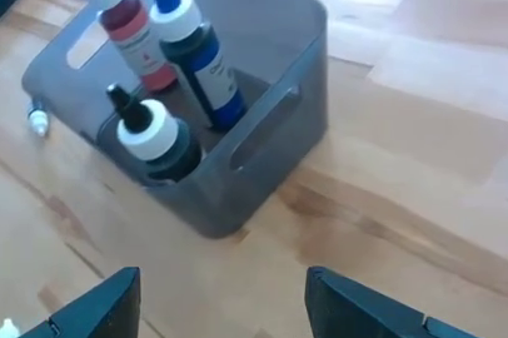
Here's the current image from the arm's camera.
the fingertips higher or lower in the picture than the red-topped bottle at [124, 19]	lower
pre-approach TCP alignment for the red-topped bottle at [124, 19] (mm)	62 to the left and 88 up
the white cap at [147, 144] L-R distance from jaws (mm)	33 to the left
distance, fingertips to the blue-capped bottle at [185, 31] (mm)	178
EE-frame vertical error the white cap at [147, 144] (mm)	20 up
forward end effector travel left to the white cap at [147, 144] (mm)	100
